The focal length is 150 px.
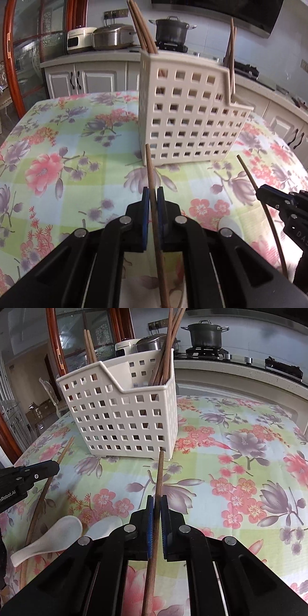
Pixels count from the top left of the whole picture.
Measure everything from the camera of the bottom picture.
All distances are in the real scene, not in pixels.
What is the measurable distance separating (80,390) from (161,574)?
0.22 m

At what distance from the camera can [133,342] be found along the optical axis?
0.92 m

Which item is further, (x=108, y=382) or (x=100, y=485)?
(x=100, y=485)

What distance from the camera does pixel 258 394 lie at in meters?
0.42

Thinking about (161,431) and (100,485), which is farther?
(100,485)

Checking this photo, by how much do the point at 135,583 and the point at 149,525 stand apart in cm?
7.7

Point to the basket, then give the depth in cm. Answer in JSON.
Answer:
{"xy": [119, 410], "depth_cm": 16.5}

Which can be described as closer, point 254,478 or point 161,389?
point 161,389

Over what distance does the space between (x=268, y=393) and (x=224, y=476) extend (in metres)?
0.49

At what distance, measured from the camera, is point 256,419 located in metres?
0.27

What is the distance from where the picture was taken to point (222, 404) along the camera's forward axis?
342mm

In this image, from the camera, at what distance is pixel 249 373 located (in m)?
0.38

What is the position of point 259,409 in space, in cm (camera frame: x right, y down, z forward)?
(29.5, -15.0, 31.2)

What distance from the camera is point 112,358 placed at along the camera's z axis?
1.28 m

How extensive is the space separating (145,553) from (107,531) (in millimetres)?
92

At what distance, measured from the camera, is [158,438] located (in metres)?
0.18

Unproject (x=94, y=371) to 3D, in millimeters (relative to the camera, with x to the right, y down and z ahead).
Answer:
(-68, -103, 133)

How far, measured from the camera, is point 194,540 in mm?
67
